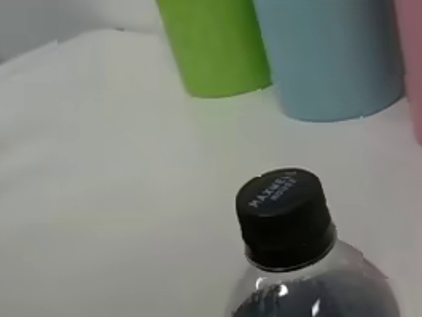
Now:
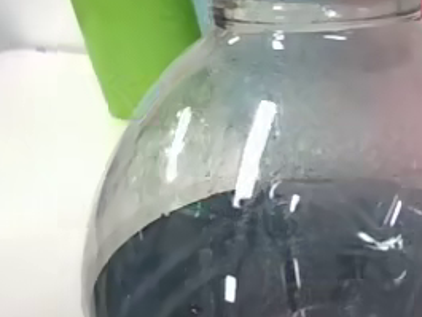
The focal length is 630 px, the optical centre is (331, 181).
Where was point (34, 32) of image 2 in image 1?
[112, 13]
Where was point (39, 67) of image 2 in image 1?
[118, 47]
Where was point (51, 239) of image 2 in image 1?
[151, 192]
